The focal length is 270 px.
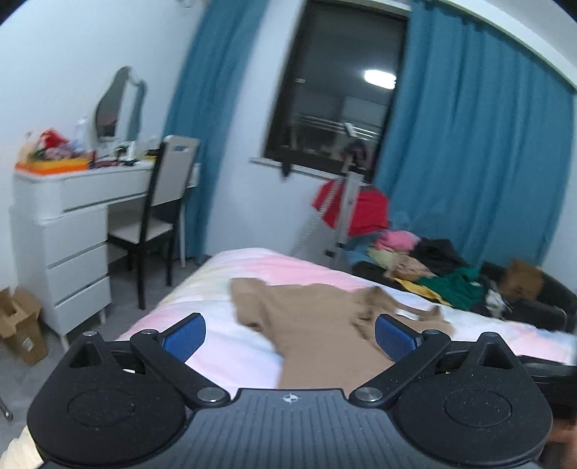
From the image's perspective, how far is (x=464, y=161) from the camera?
4.774ft

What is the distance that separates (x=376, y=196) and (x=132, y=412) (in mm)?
1434

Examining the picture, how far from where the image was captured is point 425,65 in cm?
128.9

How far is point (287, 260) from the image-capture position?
728 millimetres

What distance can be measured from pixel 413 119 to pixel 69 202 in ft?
6.074

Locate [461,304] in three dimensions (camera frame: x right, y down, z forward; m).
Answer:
(0.867, 0.267, 1.161)

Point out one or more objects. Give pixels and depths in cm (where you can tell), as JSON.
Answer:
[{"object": "dark low sofa", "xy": [533, 306]}, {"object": "brown cardboard box", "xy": [521, 279], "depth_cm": 131.7}, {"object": "black-framed chair", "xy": [158, 223], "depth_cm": 144.4}, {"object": "red garment", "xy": [364, 213], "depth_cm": 138.5}, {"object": "dark window", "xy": [335, 86]}, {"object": "floor", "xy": [48, 378]}]

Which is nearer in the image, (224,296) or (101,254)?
(224,296)

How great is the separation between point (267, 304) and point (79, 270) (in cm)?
89.9

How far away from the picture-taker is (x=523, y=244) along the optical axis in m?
1.502

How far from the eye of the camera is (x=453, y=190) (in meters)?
1.545

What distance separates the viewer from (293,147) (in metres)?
1.801

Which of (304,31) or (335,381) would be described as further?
(304,31)

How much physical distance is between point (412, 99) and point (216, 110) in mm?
1297

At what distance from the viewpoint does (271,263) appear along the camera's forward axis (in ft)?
2.281

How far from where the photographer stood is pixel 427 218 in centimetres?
162.8

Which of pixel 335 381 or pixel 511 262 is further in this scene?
pixel 511 262

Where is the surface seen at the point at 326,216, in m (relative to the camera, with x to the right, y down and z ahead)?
(0.187, -0.193, 1.454)
